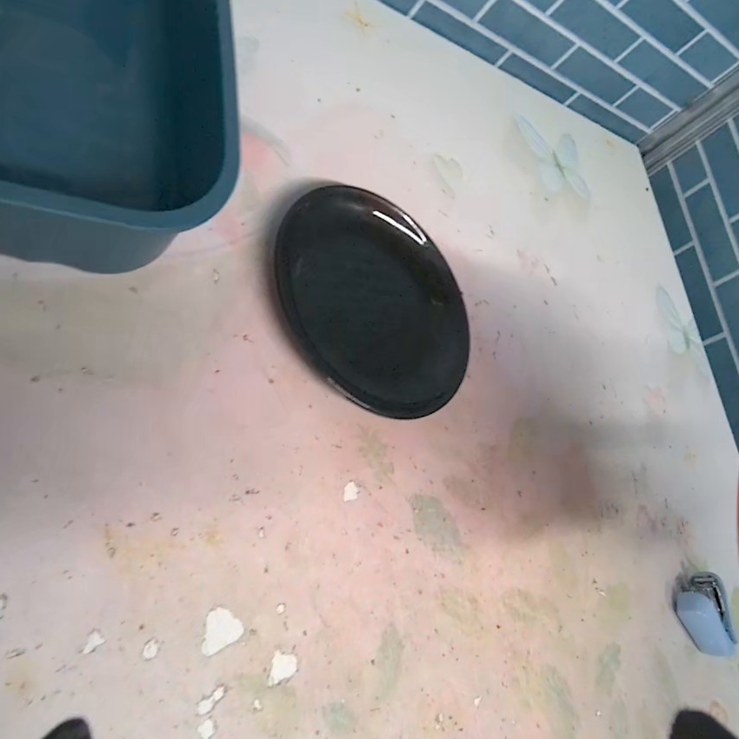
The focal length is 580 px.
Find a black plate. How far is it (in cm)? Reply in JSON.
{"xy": [363, 279], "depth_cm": 38.3}
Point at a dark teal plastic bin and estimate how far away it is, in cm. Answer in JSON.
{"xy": [68, 152], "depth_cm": 29.1}
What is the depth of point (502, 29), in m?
0.600
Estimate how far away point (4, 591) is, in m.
0.227
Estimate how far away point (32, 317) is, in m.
0.262
